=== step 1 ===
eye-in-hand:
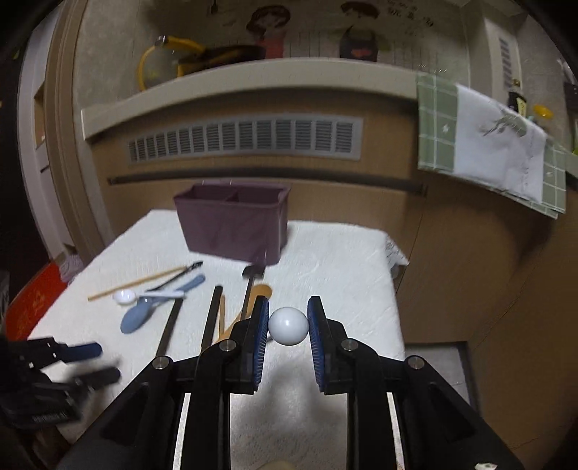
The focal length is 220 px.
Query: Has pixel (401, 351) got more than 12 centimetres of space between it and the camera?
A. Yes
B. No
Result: A.
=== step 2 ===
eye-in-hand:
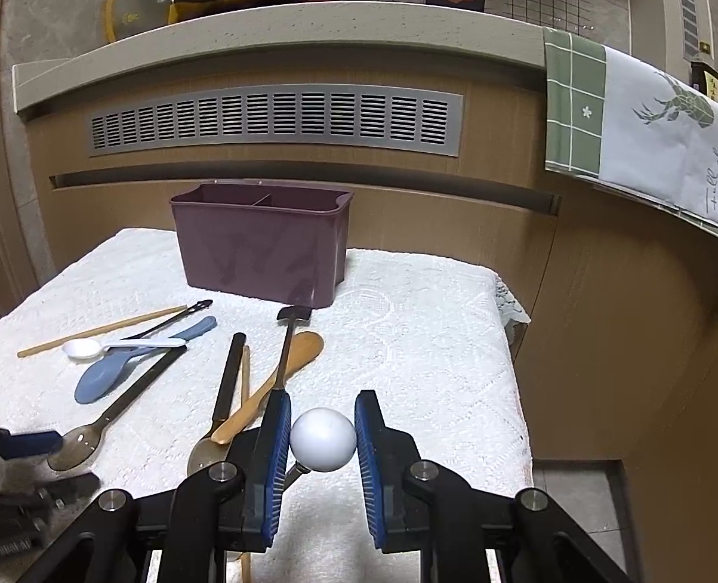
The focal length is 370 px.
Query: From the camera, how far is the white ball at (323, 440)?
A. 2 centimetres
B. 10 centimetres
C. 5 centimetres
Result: B.
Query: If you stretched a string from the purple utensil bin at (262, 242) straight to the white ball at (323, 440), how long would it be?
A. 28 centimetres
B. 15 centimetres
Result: A.
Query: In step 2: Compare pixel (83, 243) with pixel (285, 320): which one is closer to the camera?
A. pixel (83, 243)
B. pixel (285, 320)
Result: B.
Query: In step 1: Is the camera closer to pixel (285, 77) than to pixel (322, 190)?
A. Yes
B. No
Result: A.
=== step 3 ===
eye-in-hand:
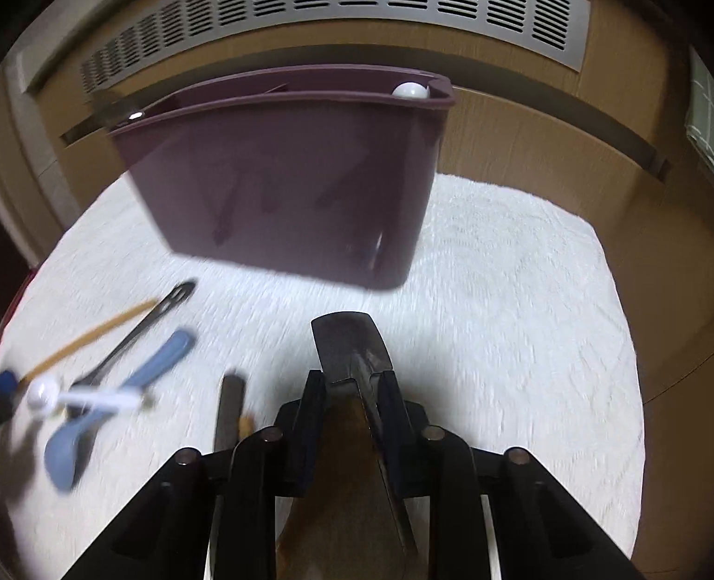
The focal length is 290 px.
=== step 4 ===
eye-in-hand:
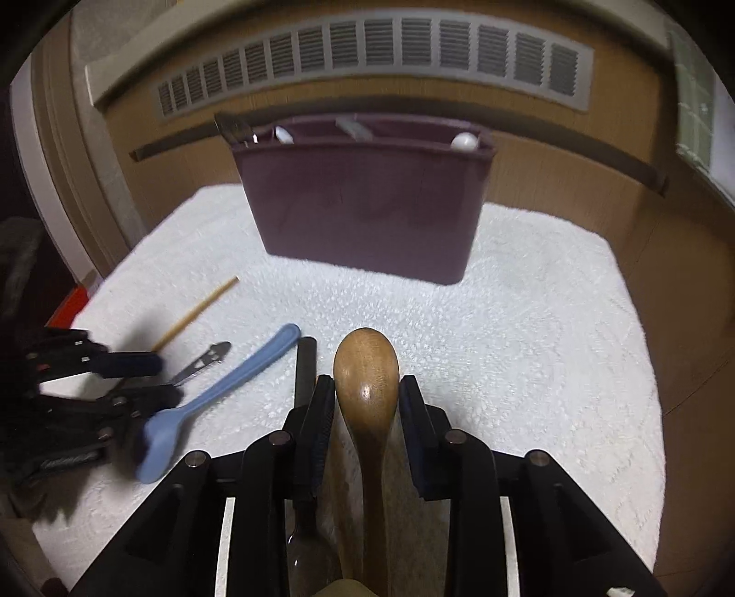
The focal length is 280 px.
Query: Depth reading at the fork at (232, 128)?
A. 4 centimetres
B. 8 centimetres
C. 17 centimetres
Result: C.
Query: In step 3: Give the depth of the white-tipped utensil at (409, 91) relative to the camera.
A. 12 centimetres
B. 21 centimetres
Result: A.
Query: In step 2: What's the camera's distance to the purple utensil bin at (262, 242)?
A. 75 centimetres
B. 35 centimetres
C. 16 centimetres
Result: B.
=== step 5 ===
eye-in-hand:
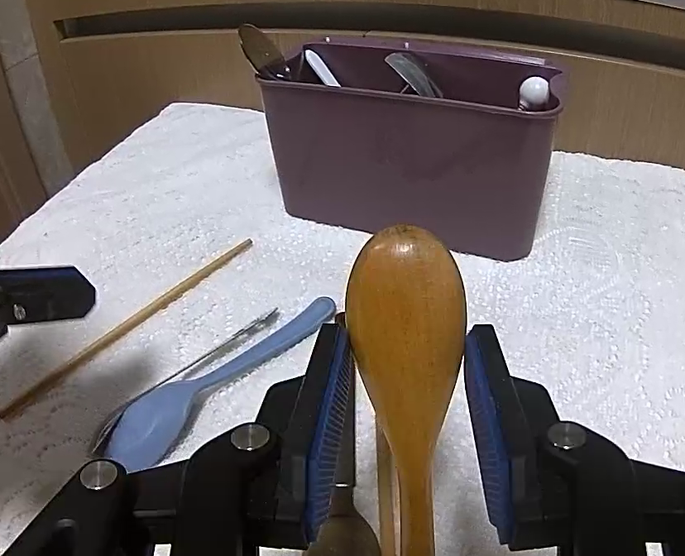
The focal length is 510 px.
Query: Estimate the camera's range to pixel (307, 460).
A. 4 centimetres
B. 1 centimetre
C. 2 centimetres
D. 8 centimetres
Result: D.
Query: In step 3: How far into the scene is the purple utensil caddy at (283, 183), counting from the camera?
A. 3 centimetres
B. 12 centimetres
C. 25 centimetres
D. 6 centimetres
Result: B.
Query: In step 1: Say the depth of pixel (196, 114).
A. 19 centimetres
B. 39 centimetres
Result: B.
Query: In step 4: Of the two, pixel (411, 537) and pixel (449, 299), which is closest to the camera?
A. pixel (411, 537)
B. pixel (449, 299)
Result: A.
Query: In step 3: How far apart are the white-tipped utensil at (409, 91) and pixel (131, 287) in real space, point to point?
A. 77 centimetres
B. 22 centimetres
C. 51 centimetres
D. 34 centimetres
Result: B.
